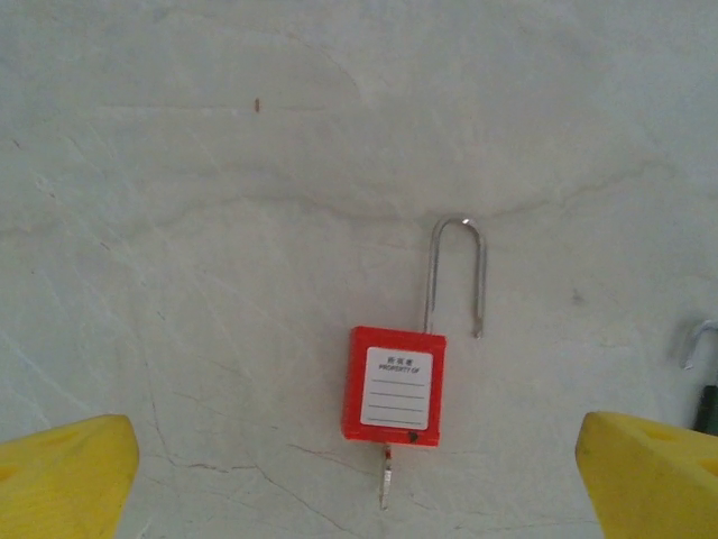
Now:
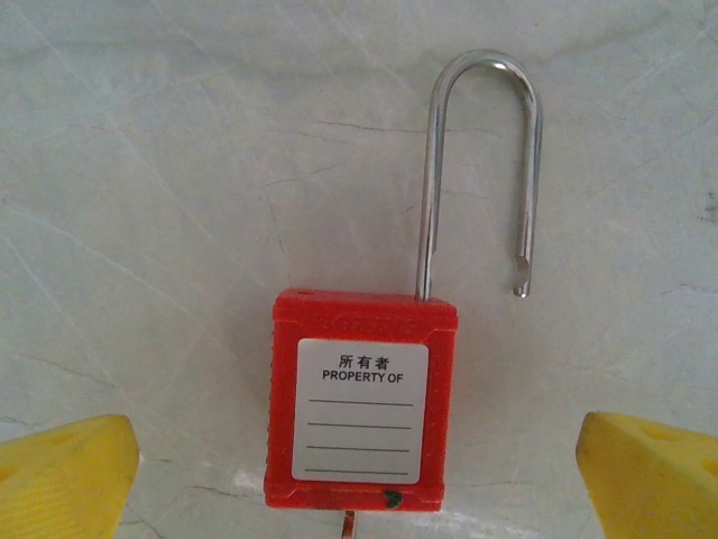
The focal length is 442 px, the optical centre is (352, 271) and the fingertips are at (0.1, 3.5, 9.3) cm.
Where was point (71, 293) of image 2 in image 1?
[233, 324]
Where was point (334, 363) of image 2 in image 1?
[385, 360]
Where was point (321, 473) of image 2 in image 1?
[376, 421]
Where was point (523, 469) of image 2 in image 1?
[482, 444]
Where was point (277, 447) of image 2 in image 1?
[353, 405]
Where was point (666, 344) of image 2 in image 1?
[559, 371]
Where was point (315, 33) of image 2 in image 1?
[373, 198]
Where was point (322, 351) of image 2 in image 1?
[379, 354]
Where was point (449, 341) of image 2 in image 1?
[442, 353]
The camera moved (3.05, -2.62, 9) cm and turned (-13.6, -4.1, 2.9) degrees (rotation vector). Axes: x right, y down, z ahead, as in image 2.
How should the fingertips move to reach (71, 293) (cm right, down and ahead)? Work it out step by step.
Match in image 1: (233, 324)
Lens distortion: small
Corrected for the turn = (233, 324) rotated by (13.6, 4.1, -2.9) degrees = (267, 224)
Parallax in x = 267 - 71 = 196 px
Pixels from centre = 267 - 352 = -85 px
Depth = (focal length * move right - pixels from centre * move ahead) / parallax = (442 * 3.05 - (-85) * 9) / 196 = (1348.1 - (-765)) / 196 = 2113.1 / 196 = 10.8 cm
Right of the camera = (x - centre x) * depth / focal length = (71 - 352) * 10.8 / 442 = -6.9 cm
Down from the camera = (y - centre y) * depth / focal length = (293 - 271) * 10.8 / 442 = 0.5 cm
From the fingertips = (right, down, depth) - fingertips = (-6.9, 0.5, 10.8) - (0.1, 3.5, 9.3) = (-7.0, -3.0, 1.5) cm
Would the fingertips close on that exact spot? no
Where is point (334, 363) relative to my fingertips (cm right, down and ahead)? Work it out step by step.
Match in image 1: (385, 360)
Lens distortion: small
Corrected for the turn = (385, 360) rotated by (13.6, 4.1, -2.9) degrees = (418, 252)
Parallax in y = 252 - 363 = -111 px
Pixels from centre = 252 - 271 = -19 px
Depth = (focal length * move down - pixels from centre * move ahead) / parallax = (442 * (-2.62) - (-19) * 9) / (-111) = (-1158.04 - (-171)) / (-111) = -987.04 / (-111) = 8.9 cm
Right of the camera = (x - centre x) * depth / focal length = (334 - 352) * 8.9 / 442 = -0.4 cm
Down from the camera = (y - centre y) * depth / focal length = (363 - 271) * 8.9 / 442 = 1.9 cm
From the fingertips = (right, down, depth) - fingertips = (-0.4, 1.9, 8.9) - (0.1, 3.5, 9.3) = (-0.5, -1.6, -0.4) cm
Would the fingertips close on that exact spot? maybe
